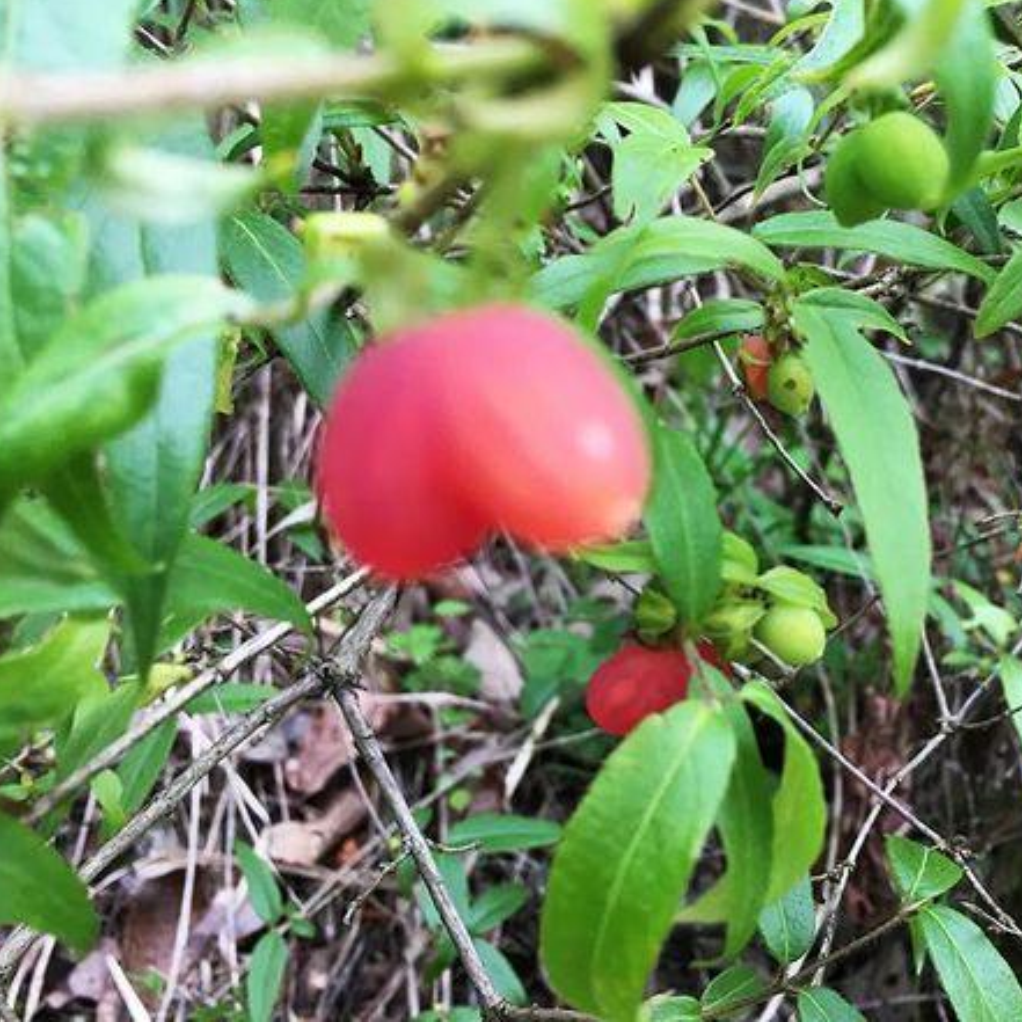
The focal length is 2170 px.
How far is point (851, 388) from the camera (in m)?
0.149
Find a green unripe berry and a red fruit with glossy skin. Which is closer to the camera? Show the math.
Green unripe berry: at (886, 170), depth ≈ 14.6 cm
Red fruit with glossy skin: at (478, 443), depth ≈ 10.8 cm
Comparison: 10.8 < 14.6
Closer to the camera: red fruit with glossy skin
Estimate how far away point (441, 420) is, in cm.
10.8
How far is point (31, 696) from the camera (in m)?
0.143
